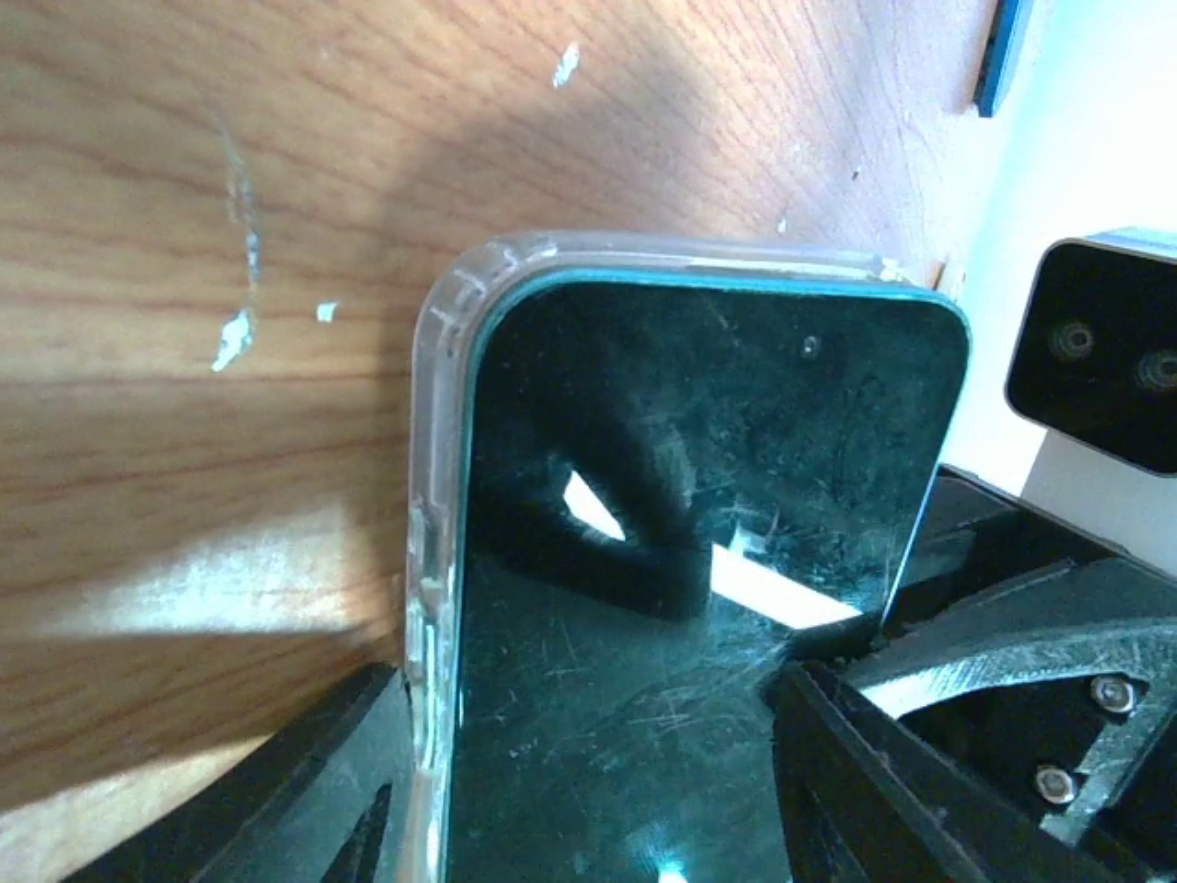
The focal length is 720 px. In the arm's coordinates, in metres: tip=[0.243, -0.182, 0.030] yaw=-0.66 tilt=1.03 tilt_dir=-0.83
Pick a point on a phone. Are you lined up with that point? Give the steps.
Phone: pixel (701, 424)
Spot straight below the gripper: (589, 705)
Offset right in the picture ≈ 0.017 m
Offset up in the picture ≈ 0.036 m
Picture right, in the arm's axes = (cos(yaw), sin(yaw)) = (cos(-0.66), sin(-0.66)) = (0.790, -0.613)
Picture up, in the arm's axes = (-sin(yaw), cos(yaw)) = (0.613, 0.790)
Move = offset right · picture right + offset up · picture up = 0.017 · (0.790, -0.613) + 0.036 · (0.613, 0.790) = (0.035, 0.018) m
New position = tip + move = (0.243, -0.182) + (0.035, 0.018) = (0.278, -0.164) m
Length of the move = √(0.035² + 0.018²) = 0.039 m
Lined up (within 0.02 m)? 0.039 ≥ 0.02, so no
